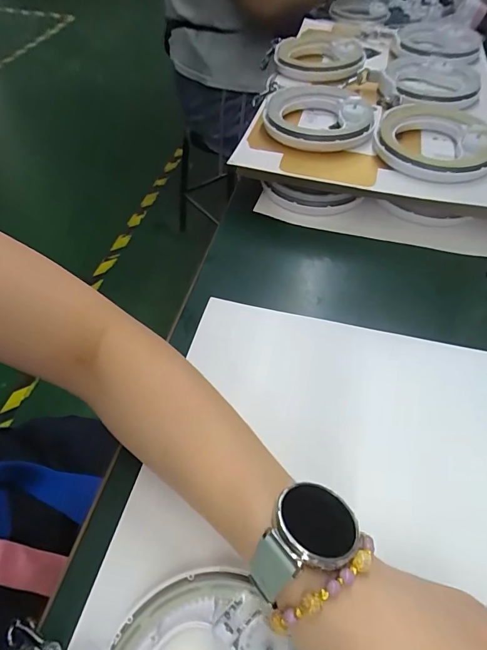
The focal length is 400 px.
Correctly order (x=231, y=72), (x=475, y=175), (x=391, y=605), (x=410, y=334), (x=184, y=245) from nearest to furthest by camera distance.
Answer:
1. (x=391, y=605)
2. (x=410, y=334)
3. (x=475, y=175)
4. (x=231, y=72)
5. (x=184, y=245)

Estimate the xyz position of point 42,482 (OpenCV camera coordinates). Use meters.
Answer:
(-0.190, 0.149, 0.377)

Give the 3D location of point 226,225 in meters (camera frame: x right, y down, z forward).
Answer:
(-0.020, -0.113, 0.453)

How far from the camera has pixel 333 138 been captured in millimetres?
438

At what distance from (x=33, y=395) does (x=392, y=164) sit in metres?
1.126

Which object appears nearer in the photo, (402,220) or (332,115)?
(402,220)

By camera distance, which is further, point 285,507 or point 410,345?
point 410,345

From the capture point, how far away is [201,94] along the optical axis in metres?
1.030

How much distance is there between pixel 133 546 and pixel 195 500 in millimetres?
76

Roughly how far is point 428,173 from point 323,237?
12.4 centimetres

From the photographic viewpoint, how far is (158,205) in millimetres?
1729

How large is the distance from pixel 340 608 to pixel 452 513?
0.237 metres

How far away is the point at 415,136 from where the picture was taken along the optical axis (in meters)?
0.477

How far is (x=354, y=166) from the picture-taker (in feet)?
1.435

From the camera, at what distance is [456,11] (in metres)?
0.802

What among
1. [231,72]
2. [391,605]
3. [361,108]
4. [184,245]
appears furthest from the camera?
[184,245]

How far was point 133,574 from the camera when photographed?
0.833 ft

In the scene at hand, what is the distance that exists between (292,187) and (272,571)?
15.50 inches

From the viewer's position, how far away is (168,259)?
5.970 ft

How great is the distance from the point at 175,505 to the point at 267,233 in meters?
0.309

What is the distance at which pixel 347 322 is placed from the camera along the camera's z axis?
14.67 inches

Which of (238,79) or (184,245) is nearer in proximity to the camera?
(238,79)

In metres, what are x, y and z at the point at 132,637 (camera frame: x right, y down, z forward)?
(-0.061, 0.170, 0.218)
